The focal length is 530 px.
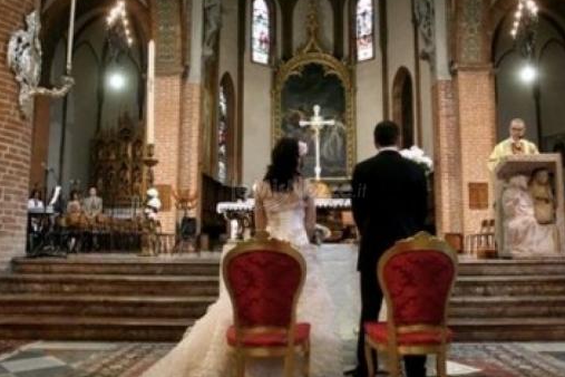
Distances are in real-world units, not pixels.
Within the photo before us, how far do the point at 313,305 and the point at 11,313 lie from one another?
3469mm

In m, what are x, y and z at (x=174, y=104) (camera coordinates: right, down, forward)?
(-2.31, -1.80, 11.42)

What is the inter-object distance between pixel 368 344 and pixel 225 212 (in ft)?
21.1

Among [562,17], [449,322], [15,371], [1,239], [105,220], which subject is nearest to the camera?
[15,371]

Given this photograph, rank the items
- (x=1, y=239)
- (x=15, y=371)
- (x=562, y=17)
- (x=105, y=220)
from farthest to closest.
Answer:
1. (x=562, y=17)
2. (x=105, y=220)
3. (x=1, y=239)
4. (x=15, y=371)

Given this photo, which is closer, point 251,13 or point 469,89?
point 469,89

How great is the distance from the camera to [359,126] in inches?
675

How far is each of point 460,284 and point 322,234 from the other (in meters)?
2.51

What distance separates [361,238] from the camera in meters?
3.48

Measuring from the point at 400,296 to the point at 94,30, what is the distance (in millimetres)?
17302

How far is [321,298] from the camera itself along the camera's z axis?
11.0 ft

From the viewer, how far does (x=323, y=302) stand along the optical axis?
10.9 feet

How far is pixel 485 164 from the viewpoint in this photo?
11.1 m

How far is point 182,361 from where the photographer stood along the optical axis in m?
3.10

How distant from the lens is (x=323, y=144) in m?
17.0

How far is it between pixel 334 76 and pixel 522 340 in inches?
541

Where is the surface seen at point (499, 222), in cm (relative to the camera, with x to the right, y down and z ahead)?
(284, 44, 685)

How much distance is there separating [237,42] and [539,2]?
9.21 meters

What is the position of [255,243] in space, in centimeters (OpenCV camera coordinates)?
(-14, 30, 283)

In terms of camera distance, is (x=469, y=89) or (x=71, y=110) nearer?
(x=469, y=89)

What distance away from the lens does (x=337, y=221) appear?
12777 millimetres

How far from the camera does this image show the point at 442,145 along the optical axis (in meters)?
11.7

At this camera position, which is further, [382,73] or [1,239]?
[382,73]
